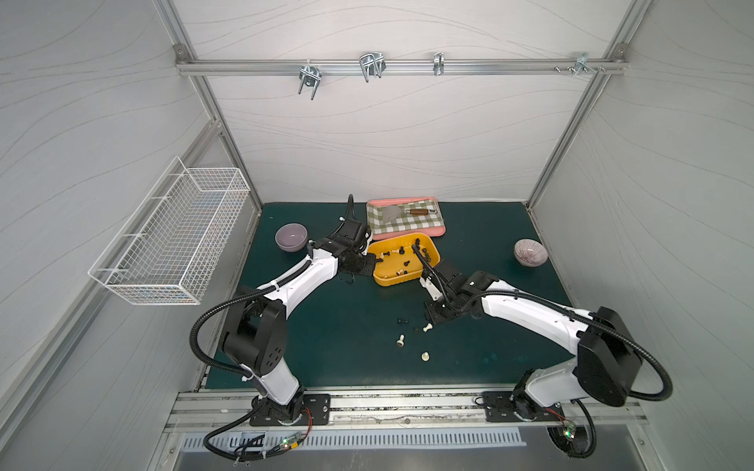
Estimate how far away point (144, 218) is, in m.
0.650
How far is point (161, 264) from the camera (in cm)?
67.0
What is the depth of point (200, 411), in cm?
76.2
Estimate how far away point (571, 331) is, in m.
0.457
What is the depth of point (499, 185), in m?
1.217
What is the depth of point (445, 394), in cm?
78.7
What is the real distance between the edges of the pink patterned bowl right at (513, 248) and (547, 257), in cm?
11.5
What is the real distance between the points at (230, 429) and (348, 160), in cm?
86.6
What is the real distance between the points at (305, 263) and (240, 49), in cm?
67.3
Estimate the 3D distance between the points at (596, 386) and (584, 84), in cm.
87.7
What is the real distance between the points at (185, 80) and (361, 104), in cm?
50.6
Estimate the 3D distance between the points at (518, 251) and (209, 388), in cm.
107.5
